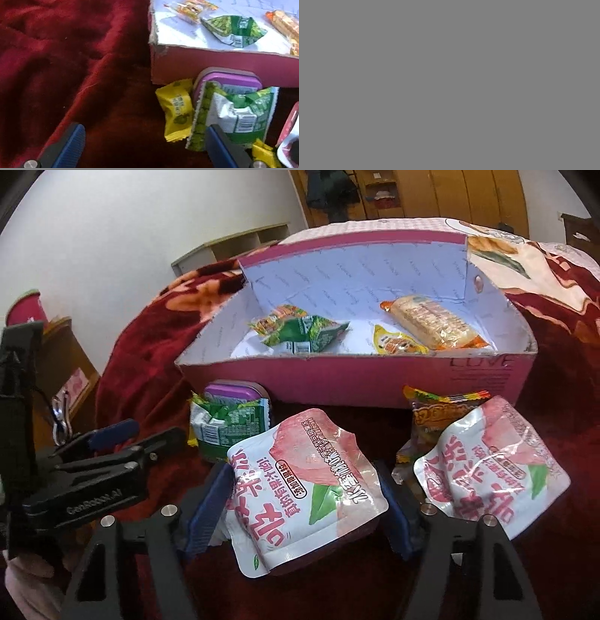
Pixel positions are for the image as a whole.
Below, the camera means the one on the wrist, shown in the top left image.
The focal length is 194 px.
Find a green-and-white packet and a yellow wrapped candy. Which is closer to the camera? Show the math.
Green-and-white packet: at (234, 114), depth ≈ 11.9 cm
Yellow wrapped candy: at (178, 108), depth ≈ 14.1 cm
Comparison: 11.9 < 14.1
Closer: green-and-white packet
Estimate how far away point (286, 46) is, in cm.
20.9
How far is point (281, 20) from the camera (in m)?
0.218
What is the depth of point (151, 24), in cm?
14.9
